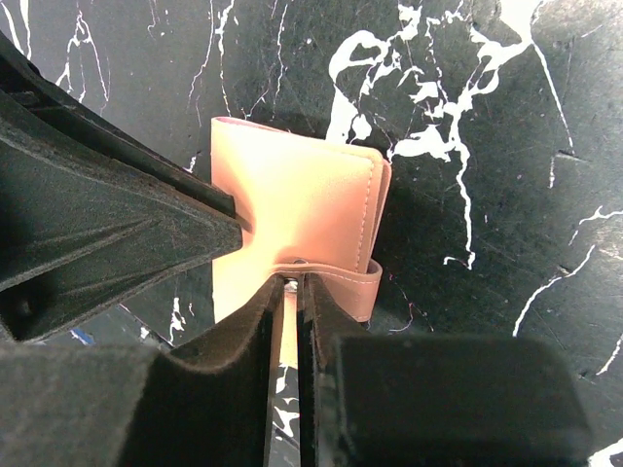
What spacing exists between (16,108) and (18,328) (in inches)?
2.50

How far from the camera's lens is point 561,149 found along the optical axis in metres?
0.112

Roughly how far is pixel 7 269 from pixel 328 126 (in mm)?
111

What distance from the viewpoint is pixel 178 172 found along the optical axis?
14.3 cm

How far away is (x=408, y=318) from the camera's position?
159mm

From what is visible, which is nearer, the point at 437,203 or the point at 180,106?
the point at 437,203

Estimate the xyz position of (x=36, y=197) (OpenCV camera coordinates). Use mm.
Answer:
(-77, -11, 105)

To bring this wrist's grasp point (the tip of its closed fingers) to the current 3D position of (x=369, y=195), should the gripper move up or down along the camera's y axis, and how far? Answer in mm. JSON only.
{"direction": "up", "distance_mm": 31}

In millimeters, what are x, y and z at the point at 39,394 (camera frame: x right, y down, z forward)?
(-22, 13, 31)

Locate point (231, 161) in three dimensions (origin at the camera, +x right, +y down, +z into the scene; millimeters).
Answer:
(-32, -30, 153)

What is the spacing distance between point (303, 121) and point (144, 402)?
0.129m

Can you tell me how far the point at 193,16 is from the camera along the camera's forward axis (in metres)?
0.155

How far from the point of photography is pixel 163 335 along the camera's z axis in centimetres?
25.8

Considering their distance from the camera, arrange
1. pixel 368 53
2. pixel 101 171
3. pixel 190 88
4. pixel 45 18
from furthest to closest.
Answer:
pixel 45 18 → pixel 190 88 → pixel 368 53 → pixel 101 171

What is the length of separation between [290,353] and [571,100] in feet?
0.465

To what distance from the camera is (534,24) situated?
10.4 cm

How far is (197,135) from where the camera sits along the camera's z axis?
0.178m

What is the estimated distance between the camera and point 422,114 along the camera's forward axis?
0.416 ft

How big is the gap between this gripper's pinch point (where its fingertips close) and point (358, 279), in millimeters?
26

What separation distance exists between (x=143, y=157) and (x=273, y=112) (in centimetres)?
5.3

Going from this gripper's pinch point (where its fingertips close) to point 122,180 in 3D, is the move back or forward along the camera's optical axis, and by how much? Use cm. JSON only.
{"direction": "back", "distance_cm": 3.8}

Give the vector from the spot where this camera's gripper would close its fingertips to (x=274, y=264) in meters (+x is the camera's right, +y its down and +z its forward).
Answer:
(-0.008, -0.005, 0.012)

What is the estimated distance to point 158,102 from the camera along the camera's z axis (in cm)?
18.2

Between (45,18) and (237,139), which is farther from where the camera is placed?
(45,18)

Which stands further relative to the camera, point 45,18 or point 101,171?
point 45,18

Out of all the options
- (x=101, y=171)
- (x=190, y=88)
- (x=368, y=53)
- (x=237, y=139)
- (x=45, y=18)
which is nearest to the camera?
(x=101, y=171)

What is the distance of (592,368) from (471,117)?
9.5 centimetres
